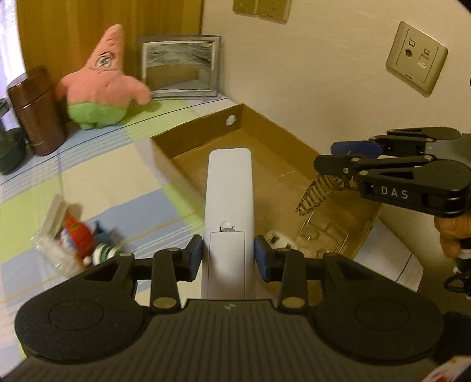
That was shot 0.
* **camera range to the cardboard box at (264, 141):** 44 cm.
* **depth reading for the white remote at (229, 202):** 17 cm.
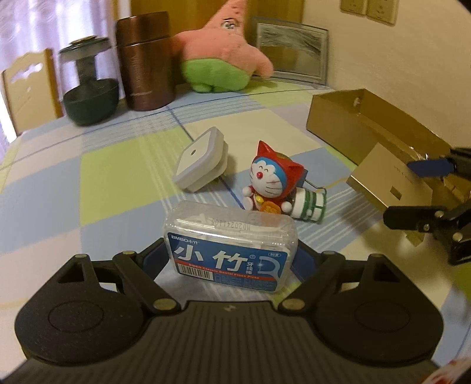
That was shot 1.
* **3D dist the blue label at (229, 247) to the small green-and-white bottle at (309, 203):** 11 cm.
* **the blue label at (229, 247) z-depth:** 12 cm.
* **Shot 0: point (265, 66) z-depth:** 44 cm.
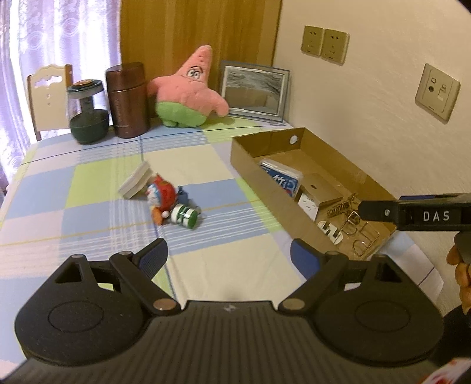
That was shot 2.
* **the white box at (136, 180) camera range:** 35 cm.
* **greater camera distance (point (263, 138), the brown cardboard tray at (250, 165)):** Point (263, 138).
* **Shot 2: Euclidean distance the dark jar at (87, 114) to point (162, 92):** 22 cm.
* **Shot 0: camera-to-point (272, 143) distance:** 43 cm.
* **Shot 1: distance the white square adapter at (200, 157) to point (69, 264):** 16 cm.
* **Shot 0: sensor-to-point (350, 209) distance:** 34 cm.
